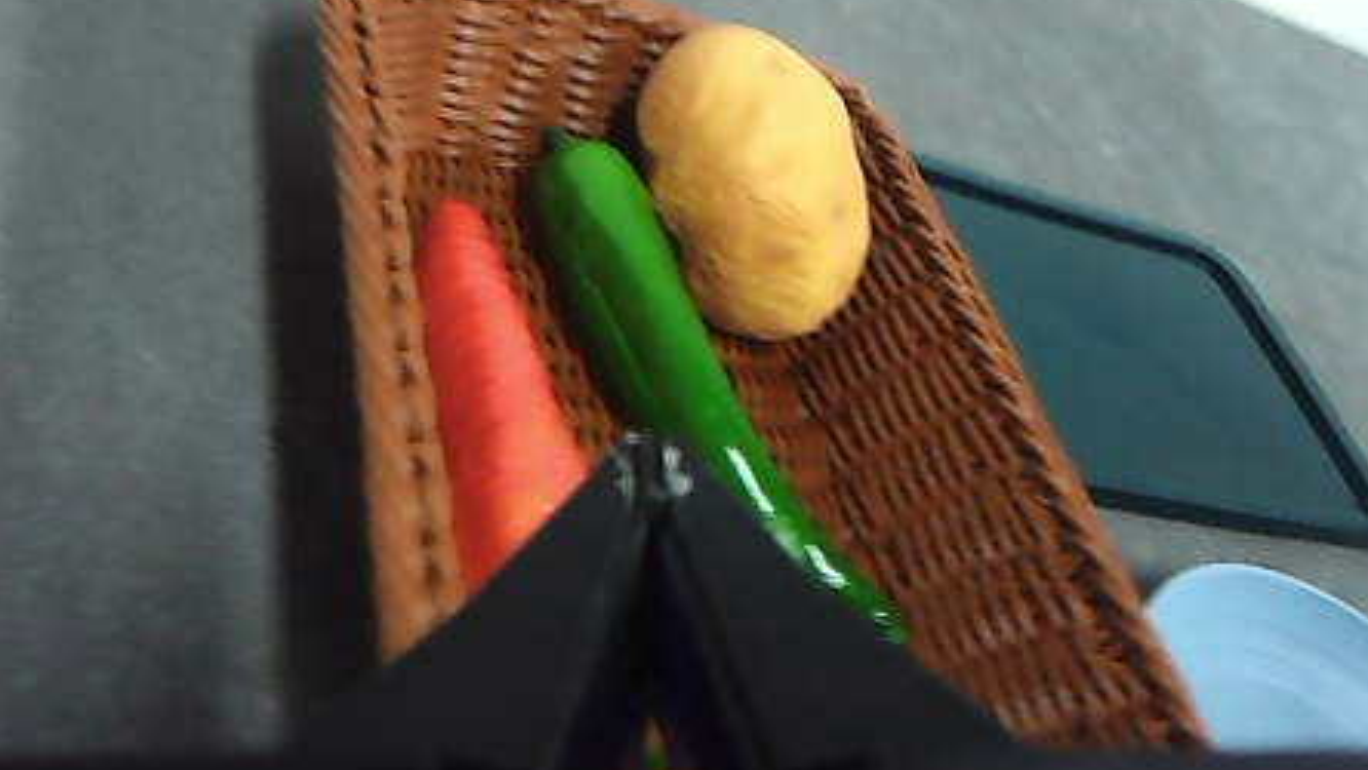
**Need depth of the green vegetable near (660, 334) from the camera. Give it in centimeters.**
35.5 cm.

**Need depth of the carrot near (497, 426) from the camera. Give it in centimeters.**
29.6 cm.

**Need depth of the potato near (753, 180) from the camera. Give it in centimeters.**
37.8 cm.

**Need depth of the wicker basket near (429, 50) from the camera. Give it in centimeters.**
39.7 cm.

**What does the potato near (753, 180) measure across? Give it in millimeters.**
60 mm.

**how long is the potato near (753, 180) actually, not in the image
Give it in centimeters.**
9.2 cm.

